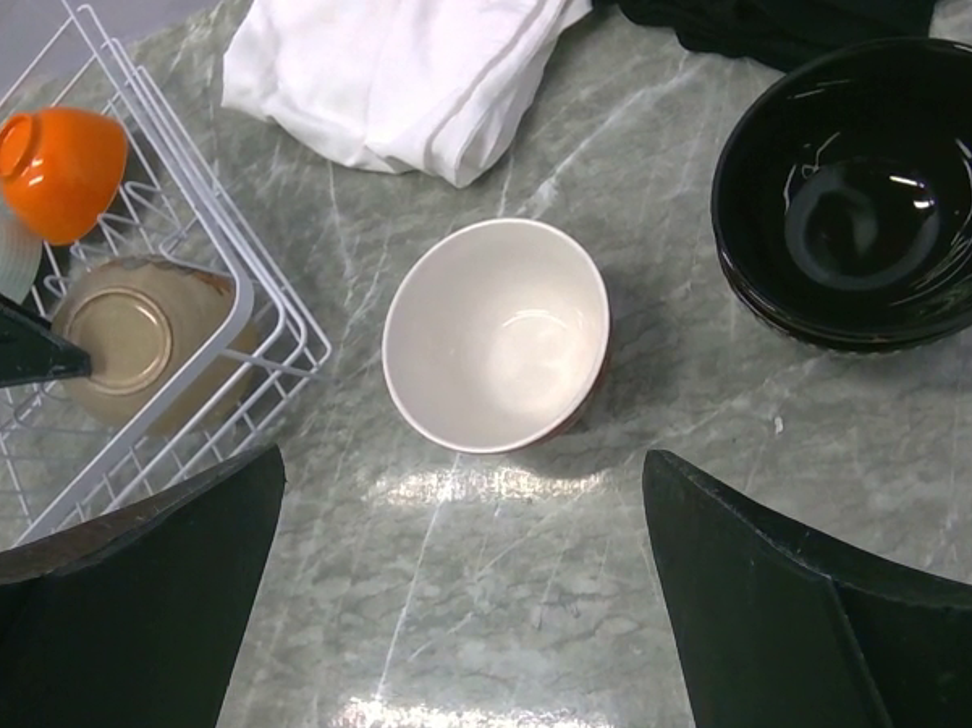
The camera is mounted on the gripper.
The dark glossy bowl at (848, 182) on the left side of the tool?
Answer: Nope
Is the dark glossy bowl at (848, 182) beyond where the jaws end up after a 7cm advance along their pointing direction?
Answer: Yep
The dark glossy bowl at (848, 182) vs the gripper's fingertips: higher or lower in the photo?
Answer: Higher
